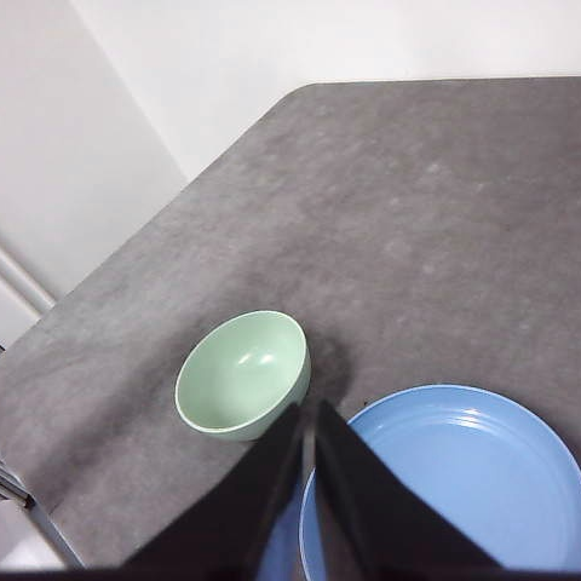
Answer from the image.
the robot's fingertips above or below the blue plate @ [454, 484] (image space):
above
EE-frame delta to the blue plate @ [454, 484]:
4.3 inches right, 8.3 inches down and 8.8 inches forward
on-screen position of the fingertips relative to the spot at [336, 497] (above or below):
above
